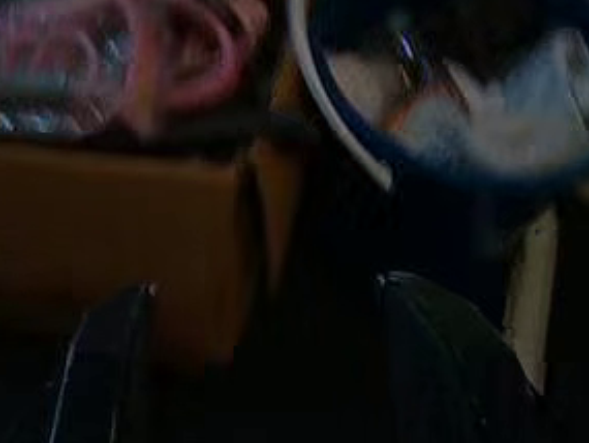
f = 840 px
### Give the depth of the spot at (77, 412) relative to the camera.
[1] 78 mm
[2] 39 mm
[1]

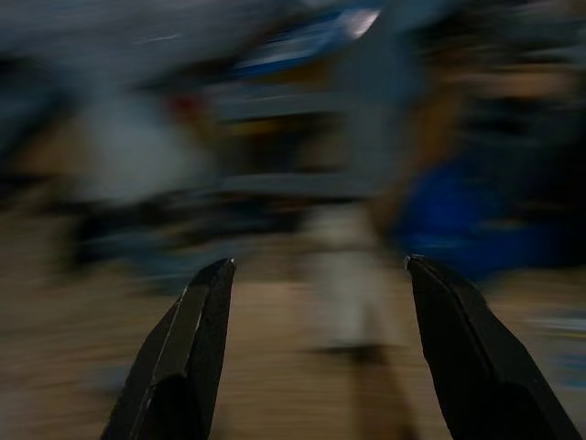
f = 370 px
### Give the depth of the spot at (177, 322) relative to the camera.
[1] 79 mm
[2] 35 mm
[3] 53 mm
[1]

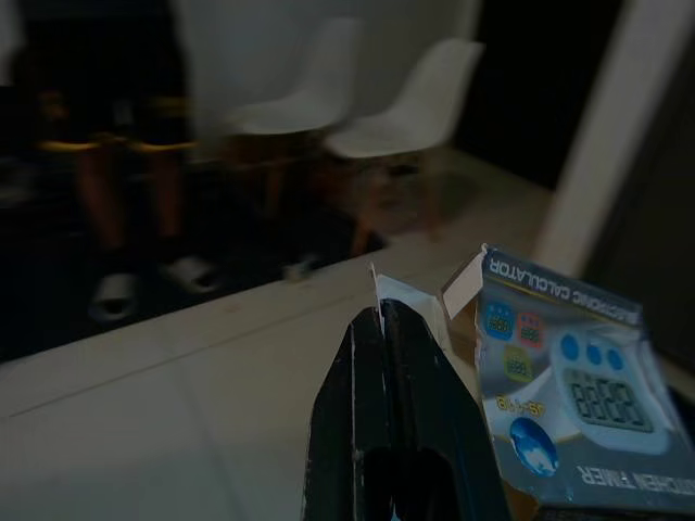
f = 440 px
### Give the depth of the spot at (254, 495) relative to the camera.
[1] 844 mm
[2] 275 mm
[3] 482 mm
[1]

